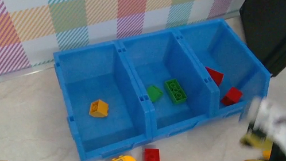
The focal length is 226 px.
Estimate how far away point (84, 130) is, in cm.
52.7
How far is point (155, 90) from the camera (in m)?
0.576
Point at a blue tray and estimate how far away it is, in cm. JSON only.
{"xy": [77, 141], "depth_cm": 41.6}
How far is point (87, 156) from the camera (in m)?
0.438
